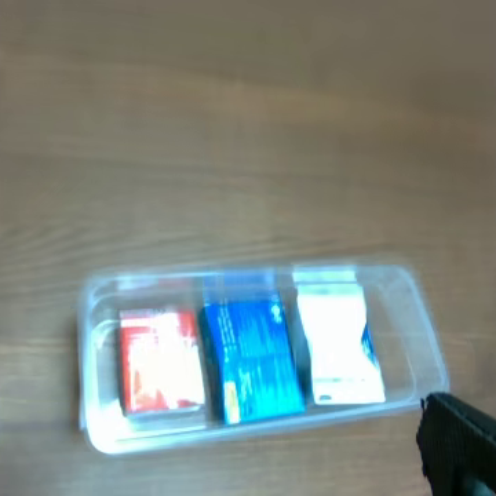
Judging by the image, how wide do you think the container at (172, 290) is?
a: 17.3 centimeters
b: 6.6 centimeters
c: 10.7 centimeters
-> a
